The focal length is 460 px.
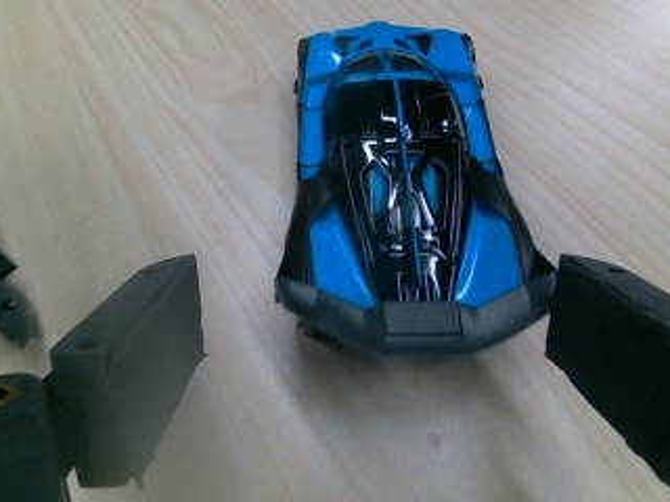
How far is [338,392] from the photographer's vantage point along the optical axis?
127mm

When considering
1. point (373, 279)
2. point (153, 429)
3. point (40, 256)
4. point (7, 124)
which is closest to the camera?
point (153, 429)

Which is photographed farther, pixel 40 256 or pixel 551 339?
pixel 40 256

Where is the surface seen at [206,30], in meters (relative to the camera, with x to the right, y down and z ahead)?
(-0.063, -0.109, 0.223)

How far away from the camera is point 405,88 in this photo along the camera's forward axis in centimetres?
14.2

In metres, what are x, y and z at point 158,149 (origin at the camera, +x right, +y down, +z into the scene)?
(-0.070, -0.040, 0.180)

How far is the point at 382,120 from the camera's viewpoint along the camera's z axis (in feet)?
0.449

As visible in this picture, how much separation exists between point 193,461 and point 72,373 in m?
0.068

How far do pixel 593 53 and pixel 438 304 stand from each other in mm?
165

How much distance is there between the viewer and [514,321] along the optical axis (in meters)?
0.107

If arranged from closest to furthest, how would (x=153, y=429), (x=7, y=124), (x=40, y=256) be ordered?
(x=153, y=429) → (x=40, y=256) → (x=7, y=124)

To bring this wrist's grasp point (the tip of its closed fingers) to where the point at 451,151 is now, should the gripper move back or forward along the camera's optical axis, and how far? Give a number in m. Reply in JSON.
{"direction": "forward", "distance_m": 0.019}

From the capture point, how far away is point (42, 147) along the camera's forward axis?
0.184 m

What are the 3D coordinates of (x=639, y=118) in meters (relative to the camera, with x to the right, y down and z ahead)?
(0.120, -0.053, 0.178)

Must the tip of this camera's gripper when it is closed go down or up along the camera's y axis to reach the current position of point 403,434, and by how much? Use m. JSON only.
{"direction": "down", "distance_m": 0.042}

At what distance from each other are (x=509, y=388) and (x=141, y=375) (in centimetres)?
9.7

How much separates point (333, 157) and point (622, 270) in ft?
0.258

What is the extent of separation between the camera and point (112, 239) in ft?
0.518

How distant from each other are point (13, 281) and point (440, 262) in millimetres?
139

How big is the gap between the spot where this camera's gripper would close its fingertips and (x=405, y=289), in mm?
9

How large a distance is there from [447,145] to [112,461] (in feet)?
0.365

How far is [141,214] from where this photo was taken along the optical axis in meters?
0.163

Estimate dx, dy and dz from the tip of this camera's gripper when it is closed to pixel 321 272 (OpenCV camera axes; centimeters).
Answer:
(-1.2, -0.1, 0.0)

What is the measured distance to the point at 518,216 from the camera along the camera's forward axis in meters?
0.123

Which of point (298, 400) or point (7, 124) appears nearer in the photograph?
point (298, 400)

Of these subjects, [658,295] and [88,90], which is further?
[88,90]

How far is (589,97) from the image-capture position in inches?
7.32
